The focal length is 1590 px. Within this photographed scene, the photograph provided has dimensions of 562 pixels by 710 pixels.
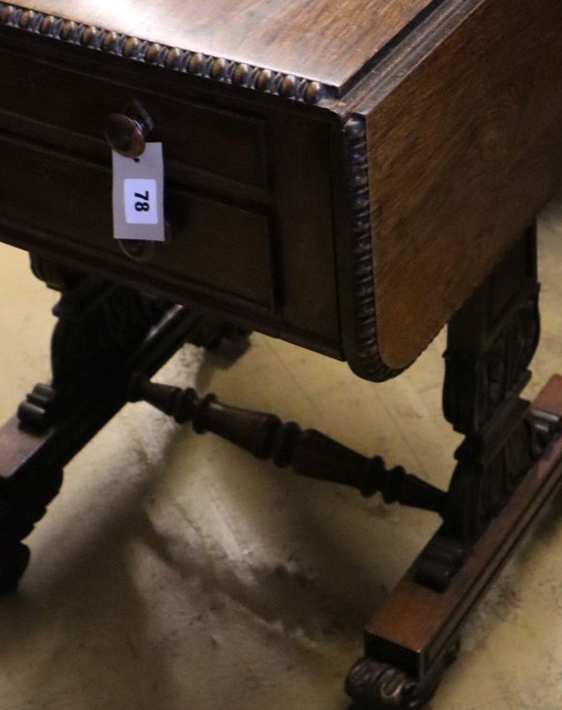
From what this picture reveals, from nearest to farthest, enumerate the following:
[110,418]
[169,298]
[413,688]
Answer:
[169,298] → [413,688] → [110,418]

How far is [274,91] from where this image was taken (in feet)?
3.94

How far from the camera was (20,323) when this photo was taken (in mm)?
2357

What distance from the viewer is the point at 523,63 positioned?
4.53ft

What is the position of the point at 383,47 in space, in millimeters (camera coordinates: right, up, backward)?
(79, 237, -1220)

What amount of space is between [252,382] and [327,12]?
3.34 ft

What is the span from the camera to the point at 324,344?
1.35 m

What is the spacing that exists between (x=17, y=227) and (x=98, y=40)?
0.90 ft

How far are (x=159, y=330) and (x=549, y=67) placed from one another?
2.63 ft

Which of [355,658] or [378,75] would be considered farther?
[355,658]

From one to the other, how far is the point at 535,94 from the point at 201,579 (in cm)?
81

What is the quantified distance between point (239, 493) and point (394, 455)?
0.68 ft

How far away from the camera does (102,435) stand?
7.11 ft

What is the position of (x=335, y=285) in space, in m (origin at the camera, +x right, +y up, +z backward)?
(0.04, 0.06, -1.30)

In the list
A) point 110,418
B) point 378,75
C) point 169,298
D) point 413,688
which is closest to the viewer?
point 378,75

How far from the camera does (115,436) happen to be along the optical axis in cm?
216

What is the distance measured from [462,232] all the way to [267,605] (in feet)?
2.28

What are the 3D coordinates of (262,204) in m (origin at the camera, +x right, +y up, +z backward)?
(-0.02, 0.12, -1.30)

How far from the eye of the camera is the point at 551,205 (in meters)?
2.48

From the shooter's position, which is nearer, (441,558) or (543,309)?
(441,558)

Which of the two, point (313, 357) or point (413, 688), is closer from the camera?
point (413, 688)

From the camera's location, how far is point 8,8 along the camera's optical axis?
1.31m

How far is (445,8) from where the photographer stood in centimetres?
127
